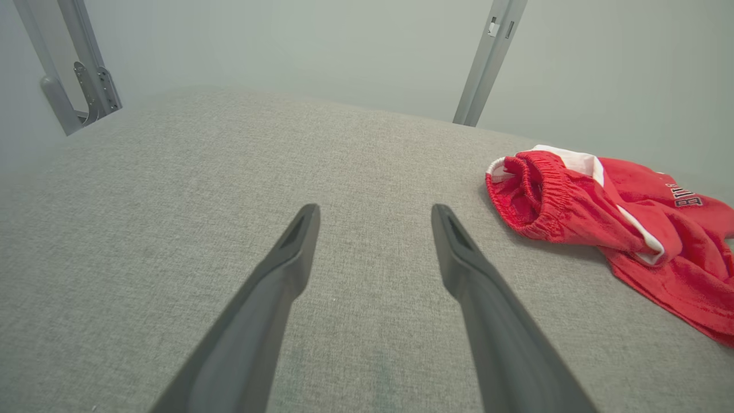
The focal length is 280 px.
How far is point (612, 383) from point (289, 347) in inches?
7.65

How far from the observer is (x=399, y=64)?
676 mm

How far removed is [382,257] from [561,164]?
0.590 ft

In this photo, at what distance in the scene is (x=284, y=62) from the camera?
0.696 meters

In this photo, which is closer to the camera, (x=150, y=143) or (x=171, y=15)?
(x=150, y=143)

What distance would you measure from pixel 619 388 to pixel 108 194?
1.255 feet

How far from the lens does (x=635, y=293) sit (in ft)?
0.684

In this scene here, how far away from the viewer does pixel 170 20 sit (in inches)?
25.89

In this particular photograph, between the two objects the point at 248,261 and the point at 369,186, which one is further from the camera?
the point at 369,186

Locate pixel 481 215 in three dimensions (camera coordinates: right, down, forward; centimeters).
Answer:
(10.4, 1.7, 25.2)

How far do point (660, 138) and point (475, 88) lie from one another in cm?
54.4

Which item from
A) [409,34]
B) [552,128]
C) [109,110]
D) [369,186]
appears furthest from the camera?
[109,110]

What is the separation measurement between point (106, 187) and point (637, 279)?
0.433m

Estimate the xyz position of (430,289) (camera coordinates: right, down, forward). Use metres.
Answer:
(0.044, 0.063, 0.190)

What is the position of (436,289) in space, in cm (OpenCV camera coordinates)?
(4.8, 6.3, 19.1)

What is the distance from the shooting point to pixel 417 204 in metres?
0.251

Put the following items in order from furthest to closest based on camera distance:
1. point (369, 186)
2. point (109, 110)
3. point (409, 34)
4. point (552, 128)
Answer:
point (109, 110), point (552, 128), point (409, 34), point (369, 186)

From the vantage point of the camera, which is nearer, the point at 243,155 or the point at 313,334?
the point at 313,334

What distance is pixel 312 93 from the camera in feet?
2.417

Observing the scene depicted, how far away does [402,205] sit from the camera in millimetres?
248

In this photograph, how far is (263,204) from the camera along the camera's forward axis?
0.227 metres

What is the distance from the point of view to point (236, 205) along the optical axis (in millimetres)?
223

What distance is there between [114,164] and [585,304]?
40.3 centimetres
